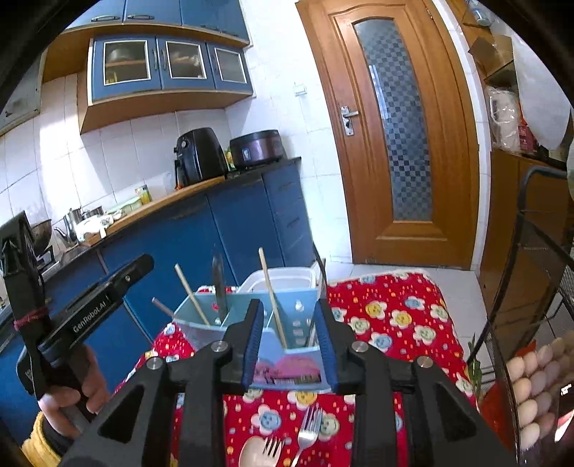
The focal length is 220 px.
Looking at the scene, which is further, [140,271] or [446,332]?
[446,332]

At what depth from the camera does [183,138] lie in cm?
89.5

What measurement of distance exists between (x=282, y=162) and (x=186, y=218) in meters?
0.697

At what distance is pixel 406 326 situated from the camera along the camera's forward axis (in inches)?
11.98

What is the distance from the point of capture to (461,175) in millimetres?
889

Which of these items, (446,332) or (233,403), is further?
(446,332)

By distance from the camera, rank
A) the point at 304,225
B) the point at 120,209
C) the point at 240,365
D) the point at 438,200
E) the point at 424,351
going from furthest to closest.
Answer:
the point at 304,225, the point at 438,200, the point at 120,209, the point at 424,351, the point at 240,365

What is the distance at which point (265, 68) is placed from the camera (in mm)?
1105

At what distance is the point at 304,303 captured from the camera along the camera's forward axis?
0.254 metres

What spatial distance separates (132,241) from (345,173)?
1152 mm

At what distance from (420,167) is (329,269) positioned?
3.035 ft

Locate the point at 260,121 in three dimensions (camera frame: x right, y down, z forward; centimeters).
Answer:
(-18.9, -88.9, 134.1)

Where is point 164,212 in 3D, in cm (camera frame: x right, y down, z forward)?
(-40.9, -12.2, 64.0)

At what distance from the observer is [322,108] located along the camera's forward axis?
3.656 ft

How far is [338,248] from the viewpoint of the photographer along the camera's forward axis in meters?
1.552

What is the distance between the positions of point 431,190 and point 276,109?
3.589 feet

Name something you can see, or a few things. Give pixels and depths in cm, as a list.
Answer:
- metal fork (309, 431): 19.5 cm

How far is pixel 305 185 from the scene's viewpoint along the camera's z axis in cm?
143.3
